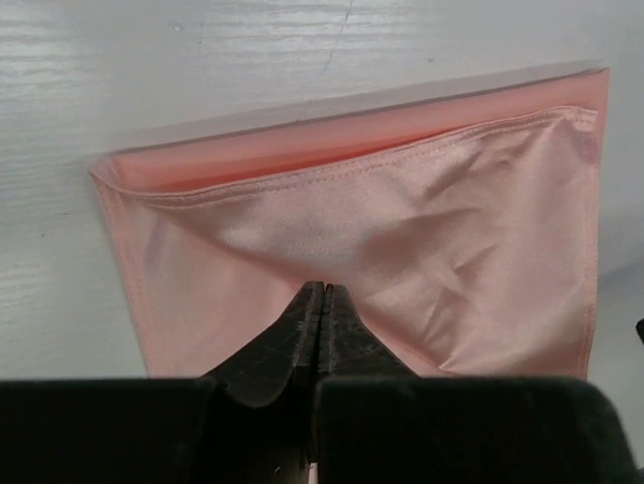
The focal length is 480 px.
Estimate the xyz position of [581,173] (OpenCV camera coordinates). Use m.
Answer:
(0.148, -0.039, 0.267)

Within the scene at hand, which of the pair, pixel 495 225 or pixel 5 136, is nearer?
pixel 5 136

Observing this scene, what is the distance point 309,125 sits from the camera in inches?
7.95

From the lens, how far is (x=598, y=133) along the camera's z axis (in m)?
0.26

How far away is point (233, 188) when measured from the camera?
0.20 meters

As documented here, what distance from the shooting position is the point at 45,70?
0.548 feet

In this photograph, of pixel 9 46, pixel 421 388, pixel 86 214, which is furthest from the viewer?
pixel 86 214

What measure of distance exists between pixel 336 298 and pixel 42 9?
13.6 cm

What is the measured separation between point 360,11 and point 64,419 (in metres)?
0.20

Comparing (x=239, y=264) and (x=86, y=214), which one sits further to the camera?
(x=239, y=264)

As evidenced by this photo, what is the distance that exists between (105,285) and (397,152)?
0.449 feet

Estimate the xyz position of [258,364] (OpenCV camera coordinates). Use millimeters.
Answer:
(-11, 21, 85)

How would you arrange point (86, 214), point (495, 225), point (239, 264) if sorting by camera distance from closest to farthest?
point (86, 214) → point (239, 264) → point (495, 225)

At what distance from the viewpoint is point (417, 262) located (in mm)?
246

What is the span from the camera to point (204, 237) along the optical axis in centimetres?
20.4

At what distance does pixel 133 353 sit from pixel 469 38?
0.21 meters

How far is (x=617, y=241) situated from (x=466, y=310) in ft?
0.40

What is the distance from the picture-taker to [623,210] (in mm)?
295

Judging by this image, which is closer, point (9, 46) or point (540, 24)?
point (9, 46)

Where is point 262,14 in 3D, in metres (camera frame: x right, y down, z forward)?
(-0.023, -0.087, 0.184)

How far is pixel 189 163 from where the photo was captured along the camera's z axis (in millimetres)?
190

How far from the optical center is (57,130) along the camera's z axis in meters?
0.17
